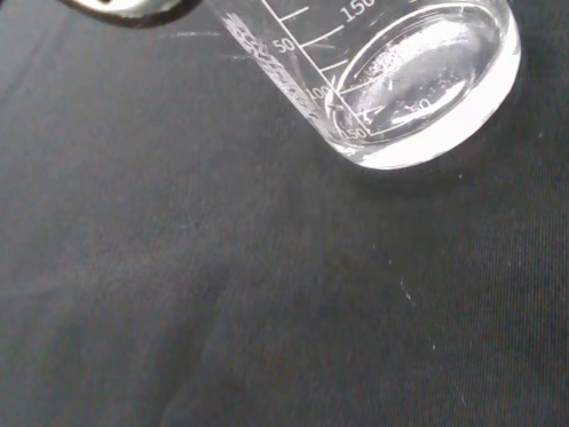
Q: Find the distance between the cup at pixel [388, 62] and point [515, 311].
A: They're about 7.0 centimeters apart.
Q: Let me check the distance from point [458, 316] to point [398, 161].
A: Somewhere around 5.4 centimeters.
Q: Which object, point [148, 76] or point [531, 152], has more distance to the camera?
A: Point [148, 76], I'd say.
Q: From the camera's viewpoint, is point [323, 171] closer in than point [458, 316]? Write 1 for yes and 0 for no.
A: 0
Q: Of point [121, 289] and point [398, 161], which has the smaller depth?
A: Point [398, 161].
